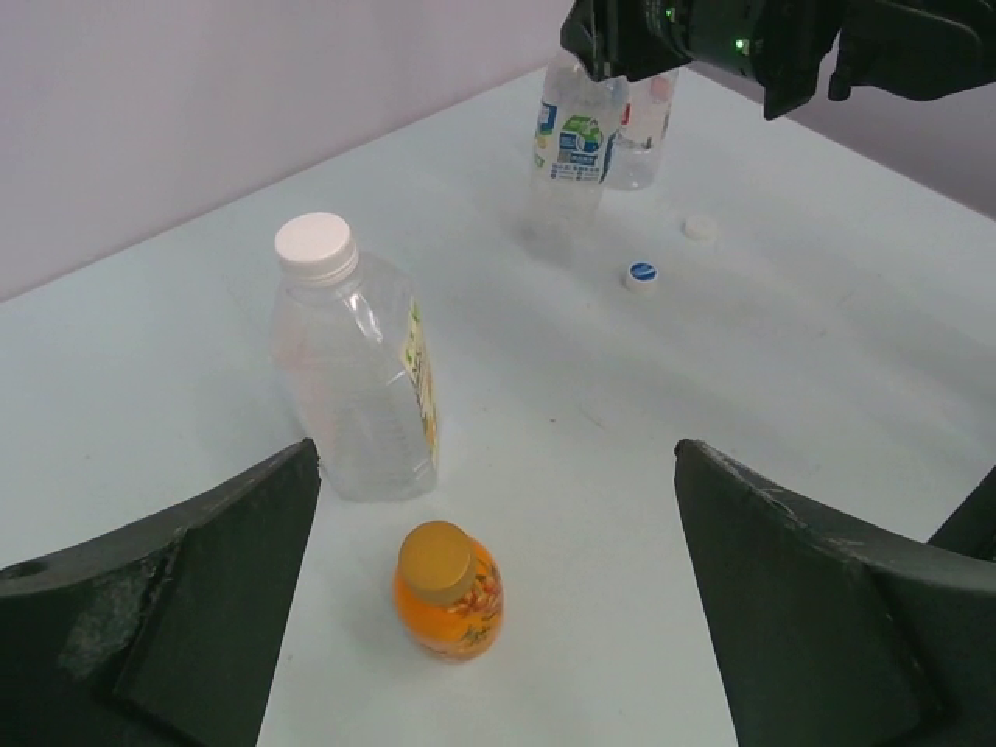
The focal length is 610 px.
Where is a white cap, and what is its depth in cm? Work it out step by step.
Location: (316, 248)
Opposite edges: (280, 261), (352, 237)
Apparent span = sqrt((352 - 280)**2 + (261 - 237)**2) = 76 px
Real span ~ 3.7 cm
Depth = focal length * real span / apparent span = 610 * 3.7 / 76 = 29.7 cm
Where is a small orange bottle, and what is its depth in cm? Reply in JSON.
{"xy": [447, 582], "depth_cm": 31.1}
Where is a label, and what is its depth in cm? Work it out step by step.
Location: (576, 151)
Opposite edges: (535, 137), (610, 154)
Apparent span = sqrt((610 - 535)**2 + (154 - 137)**2) = 77 px
Real span ~ 6.1 cm
Depth = focal length * real span / apparent span = 610 * 6.1 / 77 = 48.3 cm
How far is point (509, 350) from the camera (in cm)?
54.6
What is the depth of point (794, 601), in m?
0.088
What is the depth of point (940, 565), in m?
0.073
